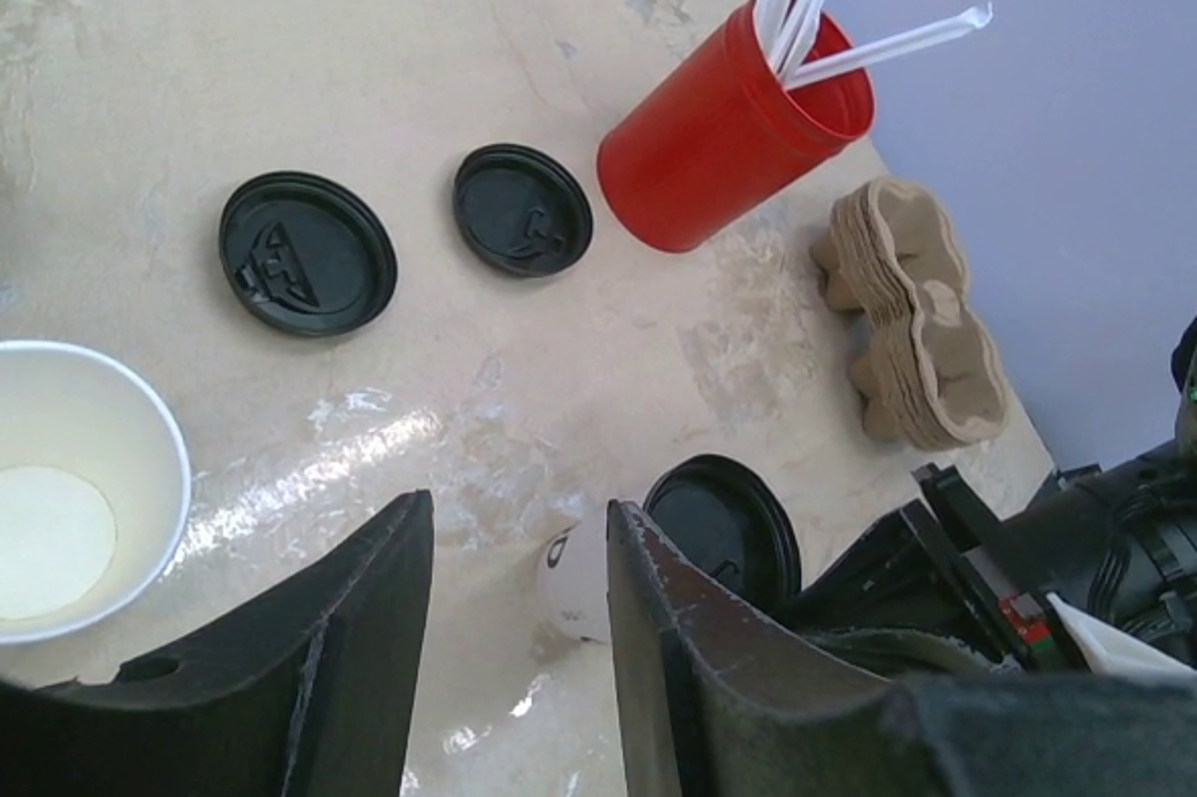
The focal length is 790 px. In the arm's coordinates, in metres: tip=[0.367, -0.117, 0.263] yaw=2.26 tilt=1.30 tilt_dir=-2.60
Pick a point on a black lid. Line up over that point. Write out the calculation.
Black lid: pixel (307, 252)
Going straight down, the gripper lands at: (254, 636)
Error right in the picture ~ -0.004 m
Error up in the picture ~ 0.193 m
Picture right, in the arm's axes = (cos(yaw), sin(yaw)) = (cos(2.26), sin(2.26)) = (-0.636, 0.772)
Picture up, in the arm's axes = (-sin(yaw), cos(yaw)) = (-0.772, -0.636)
Move = error right * picture right + error up * picture up = -0.004 * (-0.636, 0.772) + 0.193 * (-0.772, -0.636) = (-0.146, -0.126) m
Target = tip + move = (0.367, -0.117) + (-0.146, -0.126) = (0.221, -0.243) m
Distance to move = sqrt((-0.146)**2 + (-0.126)**2) = 0.193 m
Lined up before moving (within 0.02 m)? 0.193 >= 0.02, so no
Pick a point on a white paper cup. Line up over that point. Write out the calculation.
White paper cup: pixel (573, 564)
Going straight down, the gripper lands at: (254, 636)
Error right in the picture ~ 0.145 m
Error up in the picture ~ 0.041 m
Picture right, in the arm's axes = (cos(yaw), sin(yaw)) = (cos(2.26), sin(2.26)) = (-0.636, 0.772)
Picture up, in the arm's axes = (-sin(yaw), cos(yaw)) = (-0.772, -0.636)
Move = error right * picture right + error up * picture up = 0.145 * (-0.636, 0.772) + 0.041 * (-0.772, -0.636) = (-0.124, 0.086) m
Target = tip + move = (0.367, -0.117) + (-0.124, 0.086) = (0.243, -0.031) m
Distance to move = sqrt((-0.124)**2 + 0.086**2) = 0.151 m
Lined up before moving (within 0.02 m)? 0.151 >= 0.02, so no
